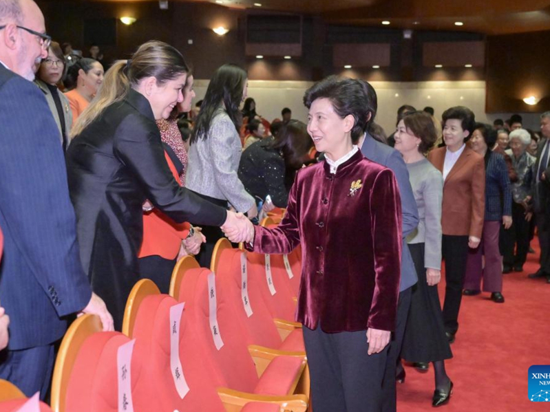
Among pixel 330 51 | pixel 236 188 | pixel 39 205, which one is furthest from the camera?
pixel 330 51

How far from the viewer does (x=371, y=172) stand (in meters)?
2.16

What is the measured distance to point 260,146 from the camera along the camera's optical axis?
4573 mm

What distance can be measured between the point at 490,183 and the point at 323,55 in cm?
1005

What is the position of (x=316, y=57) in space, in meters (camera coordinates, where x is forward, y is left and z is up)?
(15.02, -0.93, 3.36)

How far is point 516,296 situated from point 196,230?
4.12m

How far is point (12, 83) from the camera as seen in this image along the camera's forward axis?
1.63 meters

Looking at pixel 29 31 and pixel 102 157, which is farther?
pixel 102 157

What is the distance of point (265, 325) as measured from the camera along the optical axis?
3.11 metres

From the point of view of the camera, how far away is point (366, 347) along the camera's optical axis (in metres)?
2.18

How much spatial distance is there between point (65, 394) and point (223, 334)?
1.30 metres

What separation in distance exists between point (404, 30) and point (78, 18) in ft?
23.7

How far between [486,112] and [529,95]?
3.32 feet

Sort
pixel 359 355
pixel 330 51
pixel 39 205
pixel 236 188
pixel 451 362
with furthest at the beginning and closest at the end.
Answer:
pixel 330 51 → pixel 451 362 → pixel 236 188 → pixel 359 355 → pixel 39 205

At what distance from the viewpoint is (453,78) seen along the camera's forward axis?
609 inches

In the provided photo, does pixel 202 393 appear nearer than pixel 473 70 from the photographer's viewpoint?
Yes

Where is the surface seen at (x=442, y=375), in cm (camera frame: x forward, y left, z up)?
(361, -91, -92)

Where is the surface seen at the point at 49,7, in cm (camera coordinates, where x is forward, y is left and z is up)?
(1393, 475, 420)

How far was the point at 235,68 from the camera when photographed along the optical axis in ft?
11.9

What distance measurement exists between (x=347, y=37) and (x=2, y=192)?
47.4 ft

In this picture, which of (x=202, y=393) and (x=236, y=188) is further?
(x=236, y=188)

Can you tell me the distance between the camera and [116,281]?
224 cm

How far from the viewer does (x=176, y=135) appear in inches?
149
